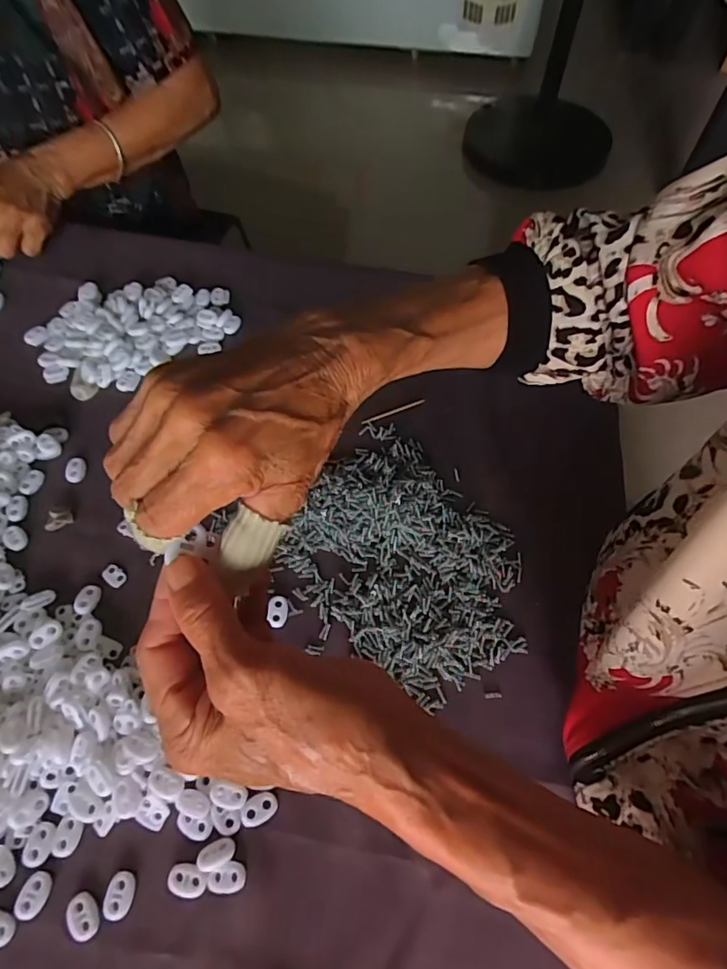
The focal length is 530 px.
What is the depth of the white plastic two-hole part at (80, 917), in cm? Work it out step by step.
Edges: (83, 891), (83, 942)
Physical span ≈ 3.0 cm
Span in the image = 942 − 891 = 51 px
Depth = focal length × physical span ÷ span in the image = 530 × 3.0 ÷ 51 = 31.2 cm
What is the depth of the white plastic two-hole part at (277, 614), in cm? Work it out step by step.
Edges: (280, 595), (276, 629)
Physical span ≈ 2.5 cm
Span in the image = √((280 − 276)² + (629 − 595)²) = 34 px
Depth = focal length × physical span ÷ span in the image = 530 × 2.5 ÷ 34 = 39.0 cm
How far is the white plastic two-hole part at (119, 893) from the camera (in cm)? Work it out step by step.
Edges: (127, 871), (111, 922)
Physical span ≈ 3.1 cm
Span in the image = √((127 − 111)² + (922 − 871)²) = 53 px
Depth = focal length × physical span ÷ span in the image = 530 × 3.1 ÷ 53 = 31.0 cm
